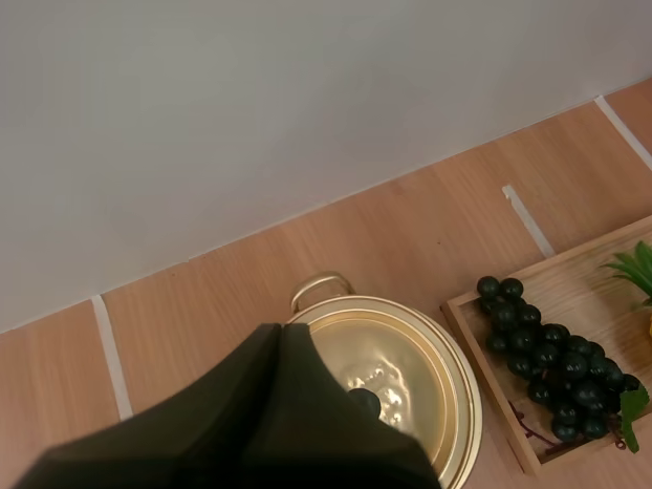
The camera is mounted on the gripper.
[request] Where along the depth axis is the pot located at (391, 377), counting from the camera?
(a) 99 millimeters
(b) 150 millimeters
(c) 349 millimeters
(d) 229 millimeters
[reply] c
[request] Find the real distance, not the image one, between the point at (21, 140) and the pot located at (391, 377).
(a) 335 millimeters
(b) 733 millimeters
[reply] a
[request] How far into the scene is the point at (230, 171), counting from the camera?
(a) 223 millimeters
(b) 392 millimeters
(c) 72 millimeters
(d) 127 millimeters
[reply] b
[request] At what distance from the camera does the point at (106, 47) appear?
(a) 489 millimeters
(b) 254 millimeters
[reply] b
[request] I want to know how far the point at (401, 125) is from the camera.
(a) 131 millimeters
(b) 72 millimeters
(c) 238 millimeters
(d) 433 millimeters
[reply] d
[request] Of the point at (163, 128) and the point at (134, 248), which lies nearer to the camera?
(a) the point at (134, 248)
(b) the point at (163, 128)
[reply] b
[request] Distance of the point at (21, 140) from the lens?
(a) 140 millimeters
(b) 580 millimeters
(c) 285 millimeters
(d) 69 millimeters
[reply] c
